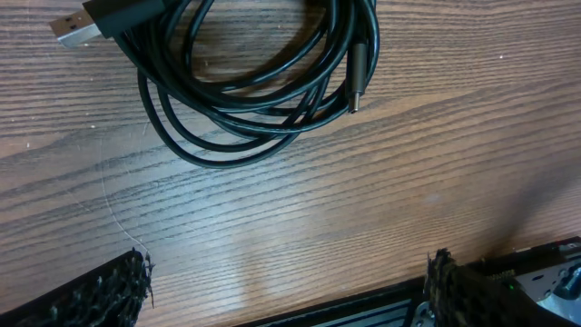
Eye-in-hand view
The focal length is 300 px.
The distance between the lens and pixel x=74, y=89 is 14.5 centimeters.
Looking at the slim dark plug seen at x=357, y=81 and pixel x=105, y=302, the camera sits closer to pixel x=105, y=302.
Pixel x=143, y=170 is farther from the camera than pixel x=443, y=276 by 8.3 centimeters.
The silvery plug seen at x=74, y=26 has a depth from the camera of 10.0 centimeters.
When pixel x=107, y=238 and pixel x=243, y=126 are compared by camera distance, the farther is pixel x=107, y=238.
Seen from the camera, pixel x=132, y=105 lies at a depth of 15.6 centimeters.
